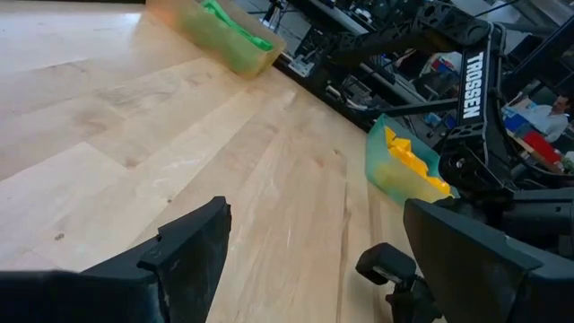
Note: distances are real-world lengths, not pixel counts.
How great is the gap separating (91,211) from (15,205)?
0.043m

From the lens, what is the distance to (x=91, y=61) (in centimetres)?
34.6

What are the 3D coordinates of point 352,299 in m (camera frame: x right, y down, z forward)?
(0.068, 0.145, 0.312)

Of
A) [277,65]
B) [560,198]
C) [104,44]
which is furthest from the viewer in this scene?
[277,65]

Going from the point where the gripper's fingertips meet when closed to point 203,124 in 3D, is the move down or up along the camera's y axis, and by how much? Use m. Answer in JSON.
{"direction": "up", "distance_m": 0.072}

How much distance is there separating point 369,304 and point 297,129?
319 millimetres

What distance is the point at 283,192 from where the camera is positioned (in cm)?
37.7

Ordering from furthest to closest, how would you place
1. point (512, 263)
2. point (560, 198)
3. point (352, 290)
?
point (352, 290), point (560, 198), point (512, 263)

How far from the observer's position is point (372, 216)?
463 millimetres

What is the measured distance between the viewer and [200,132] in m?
0.367

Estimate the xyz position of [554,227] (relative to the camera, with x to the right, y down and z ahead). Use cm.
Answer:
(23.0, 5.5, 24.9)

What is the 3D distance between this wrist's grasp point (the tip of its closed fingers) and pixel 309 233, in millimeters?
247

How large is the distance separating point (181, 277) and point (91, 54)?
0.395m

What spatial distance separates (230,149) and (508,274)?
13.51 inches

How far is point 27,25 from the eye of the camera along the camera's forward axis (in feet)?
1.075

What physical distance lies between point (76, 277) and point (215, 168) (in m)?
0.301

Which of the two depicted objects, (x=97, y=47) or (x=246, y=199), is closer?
(x=246, y=199)

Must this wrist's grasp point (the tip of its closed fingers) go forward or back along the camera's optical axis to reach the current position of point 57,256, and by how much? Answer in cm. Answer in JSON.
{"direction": "forward", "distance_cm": 7.9}

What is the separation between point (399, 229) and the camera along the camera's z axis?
48.5cm

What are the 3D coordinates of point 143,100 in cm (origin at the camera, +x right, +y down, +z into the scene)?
(-17.6, -7.7, 34.9)

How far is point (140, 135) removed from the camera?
0.305m

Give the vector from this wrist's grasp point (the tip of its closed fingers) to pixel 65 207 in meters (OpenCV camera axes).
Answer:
(-0.176, 0.013, 0.103)

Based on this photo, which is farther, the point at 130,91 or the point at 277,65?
the point at 277,65

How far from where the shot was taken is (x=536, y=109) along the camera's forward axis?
3623 millimetres

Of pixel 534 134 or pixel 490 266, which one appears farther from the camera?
pixel 534 134

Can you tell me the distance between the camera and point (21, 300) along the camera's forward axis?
36 millimetres
